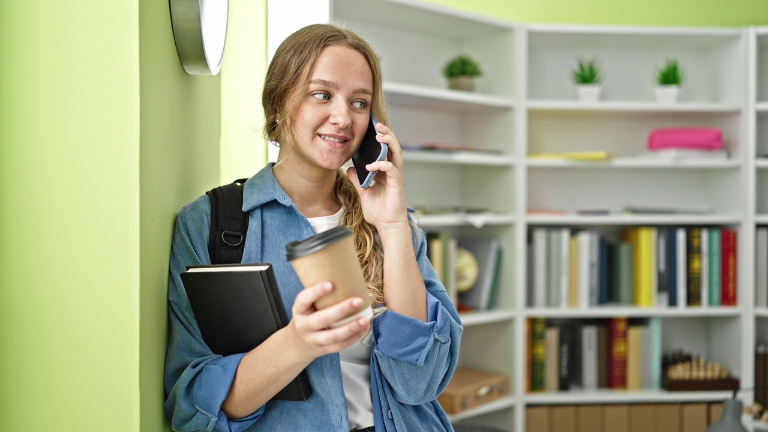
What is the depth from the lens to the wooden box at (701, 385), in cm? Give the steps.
Opposite edges: (662, 384), (739, 383)
True size across the view ≈ 36.0 cm
Size in the image = √((739 - 662)² + (384 - 383)²) = 77 px
Focal length ≈ 640 px
Distance from the camera = focal length · true size / size in the image = 640 · 36.0 / 77 = 299.2 cm
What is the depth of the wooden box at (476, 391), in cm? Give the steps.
Opposite edges: (438, 401), (506, 376)
True size across the view ≈ 31.2 cm
Size in the image = √((506 - 438)² + (401 - 376)²) = 72 px
Distance from the camera = focal length · true size / size in the image = 640 · 31.2 / 72 = 277.3 cm
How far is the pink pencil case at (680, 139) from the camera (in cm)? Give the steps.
Opposite edges: (647, 139), (723, 138)
True size across the view ≈ 34.9 cm
Size in the image = √((723 - 647)² + (139 - 138)²) = 76 px
Distance from the camera = focal length · true size / size in the image = 640 · 34.9 / 76 = 293.9 cm
